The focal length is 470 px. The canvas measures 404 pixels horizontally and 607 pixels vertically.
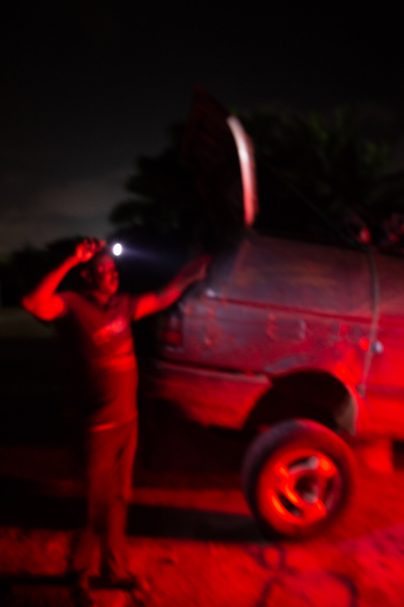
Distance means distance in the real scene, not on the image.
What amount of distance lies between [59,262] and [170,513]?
2049 mm

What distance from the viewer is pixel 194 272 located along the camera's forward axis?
315cm

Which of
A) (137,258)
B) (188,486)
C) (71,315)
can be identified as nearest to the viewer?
(71,315)

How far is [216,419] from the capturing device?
321 centimetres

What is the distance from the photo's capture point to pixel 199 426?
13.8 ft

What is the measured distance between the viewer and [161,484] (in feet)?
12.6

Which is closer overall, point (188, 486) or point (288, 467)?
point (288, 467)

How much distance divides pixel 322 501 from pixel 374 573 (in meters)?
0.49

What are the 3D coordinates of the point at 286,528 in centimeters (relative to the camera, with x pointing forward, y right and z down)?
(305, 54, 144)

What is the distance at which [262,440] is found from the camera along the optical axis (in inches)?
121

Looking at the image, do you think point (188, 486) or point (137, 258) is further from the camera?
point (137, 258)

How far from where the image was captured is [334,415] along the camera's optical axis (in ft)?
10.8

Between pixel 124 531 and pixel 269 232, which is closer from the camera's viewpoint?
pixel 124 531

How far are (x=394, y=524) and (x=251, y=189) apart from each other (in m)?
2.56

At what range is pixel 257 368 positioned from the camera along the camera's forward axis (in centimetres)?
320

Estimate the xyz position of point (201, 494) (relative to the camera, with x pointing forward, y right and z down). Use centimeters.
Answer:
(372, 0, 150)

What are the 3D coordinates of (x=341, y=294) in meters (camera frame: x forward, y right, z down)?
(3.26, 0.96, -0.06)

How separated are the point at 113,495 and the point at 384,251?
259 centimetres

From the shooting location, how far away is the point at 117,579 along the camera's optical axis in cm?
255

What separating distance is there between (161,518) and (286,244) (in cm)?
211

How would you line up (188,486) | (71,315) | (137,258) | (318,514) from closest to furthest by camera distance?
(71,315), (318,514), (188,486), (137,258)

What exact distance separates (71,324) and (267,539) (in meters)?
1.94

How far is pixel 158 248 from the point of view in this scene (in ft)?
32.7
